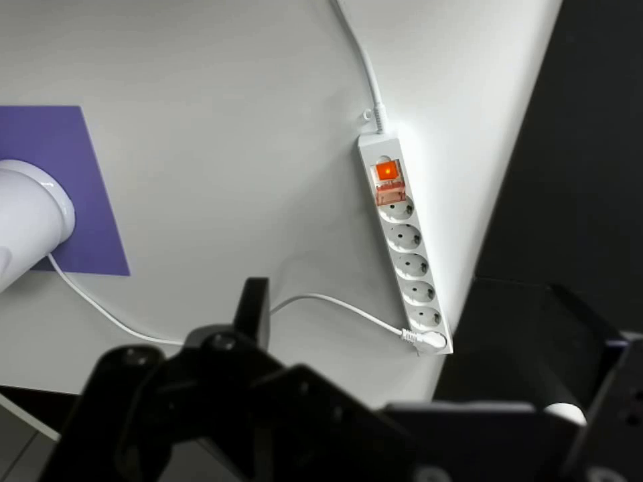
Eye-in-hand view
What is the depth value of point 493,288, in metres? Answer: 0.663 m
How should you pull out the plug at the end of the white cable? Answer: Grip the plug's body rather than its cable, and pull it straight out while holding the strip steady.
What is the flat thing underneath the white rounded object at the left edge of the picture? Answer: It is a flat purple sheet or mat.
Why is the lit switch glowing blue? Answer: The lit switch isn't blue; it is glowing orange-red.
